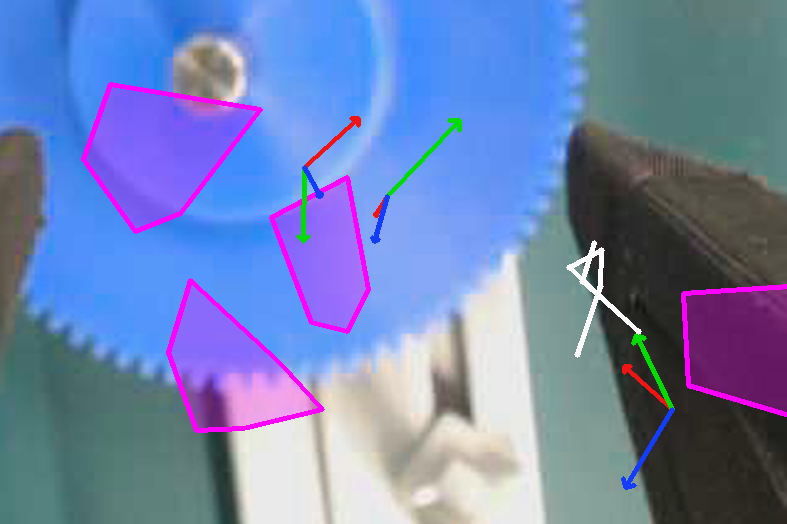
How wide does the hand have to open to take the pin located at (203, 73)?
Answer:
0.5 inches.
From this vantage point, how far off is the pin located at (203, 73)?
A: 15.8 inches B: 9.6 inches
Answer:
B
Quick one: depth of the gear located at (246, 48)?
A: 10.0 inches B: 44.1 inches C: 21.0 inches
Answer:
A
